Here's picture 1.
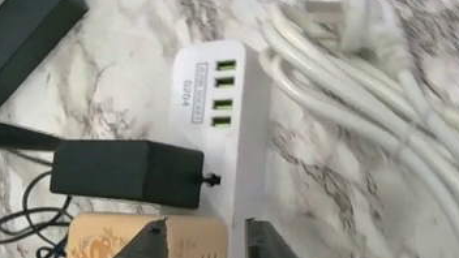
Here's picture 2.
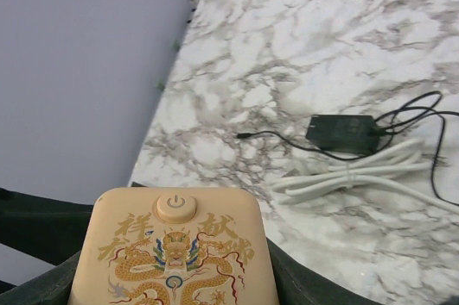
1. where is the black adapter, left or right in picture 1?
Left
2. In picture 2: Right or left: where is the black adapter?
Right
